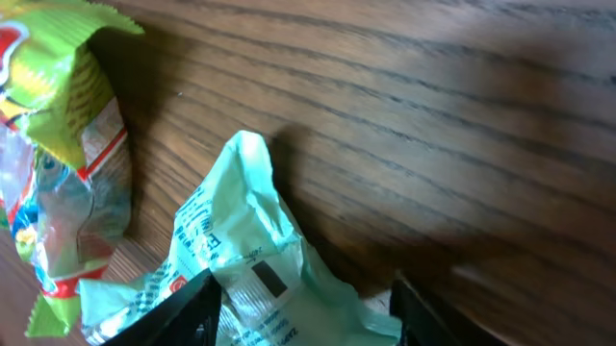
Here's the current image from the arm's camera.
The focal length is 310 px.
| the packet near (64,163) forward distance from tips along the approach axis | 38 millimeters |
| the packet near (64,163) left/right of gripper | left |
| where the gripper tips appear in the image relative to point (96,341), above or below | above |
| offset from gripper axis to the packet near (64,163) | left 93 millimeters and up 24 millimeters |
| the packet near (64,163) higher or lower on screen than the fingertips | higher |
